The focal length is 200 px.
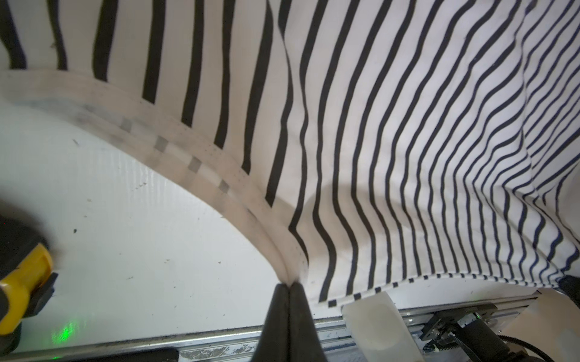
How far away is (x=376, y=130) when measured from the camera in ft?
0.488

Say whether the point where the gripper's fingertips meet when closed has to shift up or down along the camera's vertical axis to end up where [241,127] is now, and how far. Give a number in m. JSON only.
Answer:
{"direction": "up", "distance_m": 0.080}

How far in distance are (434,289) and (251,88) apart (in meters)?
0.387

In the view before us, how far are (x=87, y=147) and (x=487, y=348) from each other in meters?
0.597

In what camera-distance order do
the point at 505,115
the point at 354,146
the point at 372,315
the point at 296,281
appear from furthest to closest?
the point at 372,315
the point at 505,115
the point at 354,146
the point at 296,281

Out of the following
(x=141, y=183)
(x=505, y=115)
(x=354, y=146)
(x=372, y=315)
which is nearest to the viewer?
(x=141, y=183)

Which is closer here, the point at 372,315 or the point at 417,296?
the point at 372,315

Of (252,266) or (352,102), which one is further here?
(252,266)

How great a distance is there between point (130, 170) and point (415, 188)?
0.213m

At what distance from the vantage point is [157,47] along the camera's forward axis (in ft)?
0.321

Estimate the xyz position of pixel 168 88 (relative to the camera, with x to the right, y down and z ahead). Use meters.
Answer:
(-0.062, -0.044, 0.105)

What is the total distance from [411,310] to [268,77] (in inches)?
15.55

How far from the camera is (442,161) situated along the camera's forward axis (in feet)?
0.586

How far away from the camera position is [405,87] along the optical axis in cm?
14.1

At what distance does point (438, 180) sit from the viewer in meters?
0.184

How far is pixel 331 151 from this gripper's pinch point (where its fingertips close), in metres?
0.091

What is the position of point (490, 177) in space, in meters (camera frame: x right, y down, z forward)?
(0.202, -0.003, 0.203)

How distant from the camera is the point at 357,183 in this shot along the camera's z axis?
16.2cm

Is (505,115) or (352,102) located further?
(505,115)

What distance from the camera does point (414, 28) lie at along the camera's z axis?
12.5cm

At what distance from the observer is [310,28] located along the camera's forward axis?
4.38 inches

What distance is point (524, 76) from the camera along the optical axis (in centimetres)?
15.9

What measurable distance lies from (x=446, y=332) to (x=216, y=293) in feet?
1.494

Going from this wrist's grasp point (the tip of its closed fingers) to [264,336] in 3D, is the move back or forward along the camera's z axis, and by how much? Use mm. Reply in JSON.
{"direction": "back", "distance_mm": 30}

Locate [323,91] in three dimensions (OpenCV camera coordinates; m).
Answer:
(0.021, -0.052, 0.128)

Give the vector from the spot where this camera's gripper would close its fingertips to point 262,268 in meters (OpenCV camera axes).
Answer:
(-0.025, 0.027, 0.093)

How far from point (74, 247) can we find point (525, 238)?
0.378 m
